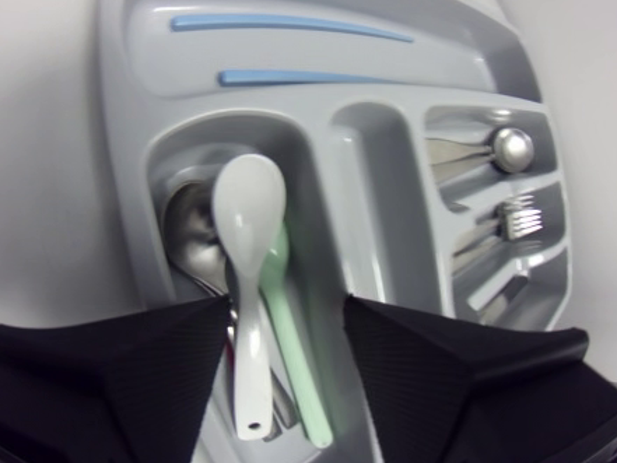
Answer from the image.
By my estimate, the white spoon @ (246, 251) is 0.11 m from the camera.
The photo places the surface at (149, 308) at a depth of 0.09 m.
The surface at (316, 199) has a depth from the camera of 0.11 m.
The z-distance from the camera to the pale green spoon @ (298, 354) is 0.14 m.
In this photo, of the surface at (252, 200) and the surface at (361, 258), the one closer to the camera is the surface at (252, 200).
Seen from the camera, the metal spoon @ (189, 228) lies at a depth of 0.11 m.
